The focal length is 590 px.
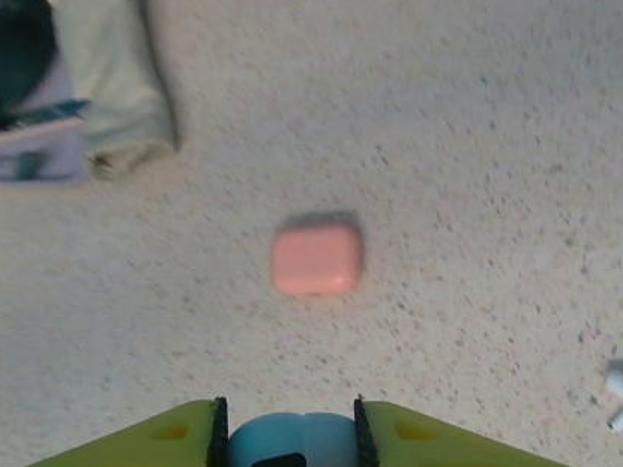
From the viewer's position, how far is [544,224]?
1.119 feet

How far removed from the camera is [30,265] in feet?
1.59

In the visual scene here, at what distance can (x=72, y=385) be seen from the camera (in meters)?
0.44

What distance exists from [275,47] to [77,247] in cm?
22.6

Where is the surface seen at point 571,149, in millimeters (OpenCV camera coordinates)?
(150, -49, 346)

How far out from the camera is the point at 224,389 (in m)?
0.39

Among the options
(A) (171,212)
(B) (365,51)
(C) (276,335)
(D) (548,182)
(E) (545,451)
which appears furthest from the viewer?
(A) (171,212)

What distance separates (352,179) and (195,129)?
0.14 m

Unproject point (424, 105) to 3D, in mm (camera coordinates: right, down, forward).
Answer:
(74, -84, 388)

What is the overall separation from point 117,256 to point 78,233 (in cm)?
4.9

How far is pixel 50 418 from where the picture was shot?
436mm

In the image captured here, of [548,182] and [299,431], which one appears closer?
[299,431]

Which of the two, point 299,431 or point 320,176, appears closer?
point 299,431

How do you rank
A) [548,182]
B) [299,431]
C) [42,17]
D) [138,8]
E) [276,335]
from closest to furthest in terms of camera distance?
1. [299,431]
2. [548,182]
3. [276,335]
4. [138,8]
5. [42,17]

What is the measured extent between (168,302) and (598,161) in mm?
293

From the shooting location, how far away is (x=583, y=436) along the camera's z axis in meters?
0.31

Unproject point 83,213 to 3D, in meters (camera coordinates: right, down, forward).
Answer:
(-0.190, -0.016, 0.478)

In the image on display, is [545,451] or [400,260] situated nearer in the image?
[545,451]

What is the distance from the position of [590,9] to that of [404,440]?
1.205 ft

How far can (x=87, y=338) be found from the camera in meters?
0.44

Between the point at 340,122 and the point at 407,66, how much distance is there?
5.9 cm

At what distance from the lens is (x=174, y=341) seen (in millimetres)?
412

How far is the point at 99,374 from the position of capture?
1.408ft
